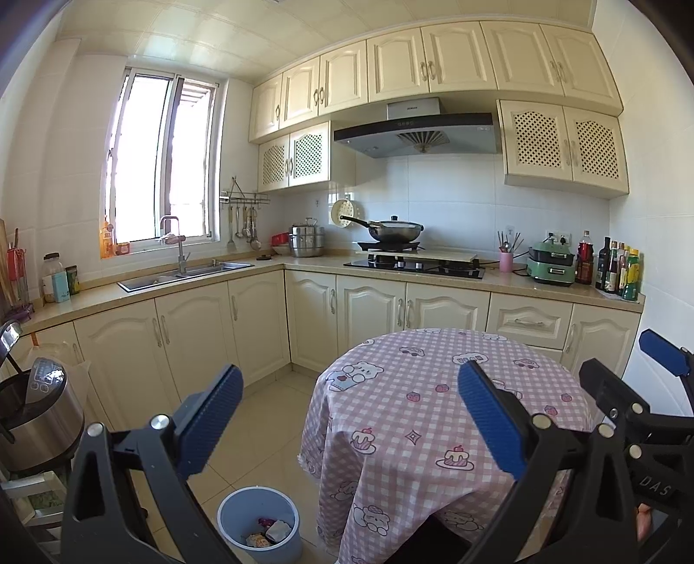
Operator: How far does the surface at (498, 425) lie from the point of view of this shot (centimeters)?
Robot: 7.7 cm
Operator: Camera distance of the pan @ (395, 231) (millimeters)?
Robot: 1471 mm
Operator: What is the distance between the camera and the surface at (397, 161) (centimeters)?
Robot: 171.4 cm
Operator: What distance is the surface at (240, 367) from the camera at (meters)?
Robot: 1.445 m
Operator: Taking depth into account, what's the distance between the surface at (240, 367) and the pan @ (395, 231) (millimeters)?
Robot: 1198 mm
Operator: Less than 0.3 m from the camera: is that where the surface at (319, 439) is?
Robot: no
